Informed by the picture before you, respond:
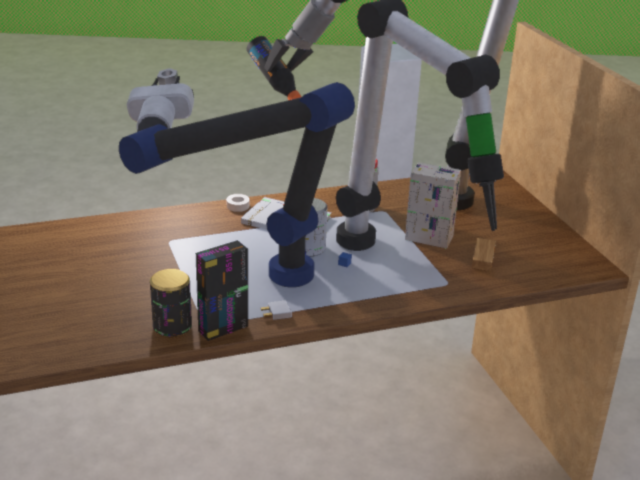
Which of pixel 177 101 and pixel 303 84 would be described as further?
pixel 303 84

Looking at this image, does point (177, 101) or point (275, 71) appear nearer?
point (177, 101)

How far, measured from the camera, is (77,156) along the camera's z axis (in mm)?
3882

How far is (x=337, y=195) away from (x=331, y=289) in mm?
231

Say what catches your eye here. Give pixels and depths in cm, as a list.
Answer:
- block (483, 254): 199.4 cm

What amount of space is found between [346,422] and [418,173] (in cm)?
80.0

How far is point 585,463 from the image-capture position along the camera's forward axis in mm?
2239

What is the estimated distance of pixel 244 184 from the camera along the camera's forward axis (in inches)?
145.81

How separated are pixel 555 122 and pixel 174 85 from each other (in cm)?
90.4

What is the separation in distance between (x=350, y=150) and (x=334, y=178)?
0.297 meters

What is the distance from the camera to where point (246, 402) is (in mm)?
2526

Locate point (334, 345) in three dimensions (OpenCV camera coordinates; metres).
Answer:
(0.044, 0.317, 2.770)

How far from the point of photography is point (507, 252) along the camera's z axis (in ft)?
6.731

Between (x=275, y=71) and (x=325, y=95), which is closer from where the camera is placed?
(x=325, y=95)

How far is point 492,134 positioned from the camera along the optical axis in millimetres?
1692

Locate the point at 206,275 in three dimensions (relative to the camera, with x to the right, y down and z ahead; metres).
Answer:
(-0.203, 0.064, 1.651)

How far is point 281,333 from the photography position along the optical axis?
1.752 meters

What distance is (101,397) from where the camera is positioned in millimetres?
2524
